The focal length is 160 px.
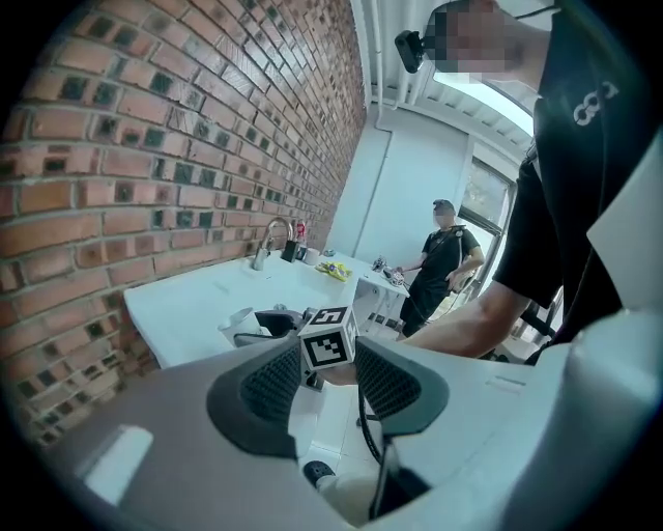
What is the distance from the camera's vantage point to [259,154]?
484mm

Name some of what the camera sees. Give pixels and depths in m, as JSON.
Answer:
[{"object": "person", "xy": [442, 259], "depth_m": 1.104}, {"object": "cup", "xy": [239, 324], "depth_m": 0.221}]

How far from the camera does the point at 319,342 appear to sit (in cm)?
19.4

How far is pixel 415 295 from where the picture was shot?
130.1 cm

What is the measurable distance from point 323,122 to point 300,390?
1.228 meters

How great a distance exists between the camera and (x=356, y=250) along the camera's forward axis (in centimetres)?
191.6

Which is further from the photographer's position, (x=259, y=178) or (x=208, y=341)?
(x=259, y=178)

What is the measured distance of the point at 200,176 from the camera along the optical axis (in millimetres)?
324

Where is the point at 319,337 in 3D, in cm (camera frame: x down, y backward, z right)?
(10.0, -19.3, -1.5)

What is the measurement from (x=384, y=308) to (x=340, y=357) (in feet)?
5.096

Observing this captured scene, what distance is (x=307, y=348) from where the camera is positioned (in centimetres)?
19.5

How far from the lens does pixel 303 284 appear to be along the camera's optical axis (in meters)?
0.753

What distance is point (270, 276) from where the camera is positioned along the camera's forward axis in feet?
2.224

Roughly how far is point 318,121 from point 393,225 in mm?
1364

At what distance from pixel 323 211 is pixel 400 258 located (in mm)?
1077

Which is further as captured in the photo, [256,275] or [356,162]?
[356,162]

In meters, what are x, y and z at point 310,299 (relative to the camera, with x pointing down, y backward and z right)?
(0.165, -0.669, -0.091)

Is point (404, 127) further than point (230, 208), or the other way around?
point (404, 127)
